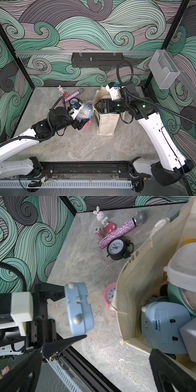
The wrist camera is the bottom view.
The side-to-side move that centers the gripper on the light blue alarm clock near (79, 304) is one inch left.
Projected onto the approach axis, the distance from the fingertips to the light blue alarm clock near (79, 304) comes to four inches.
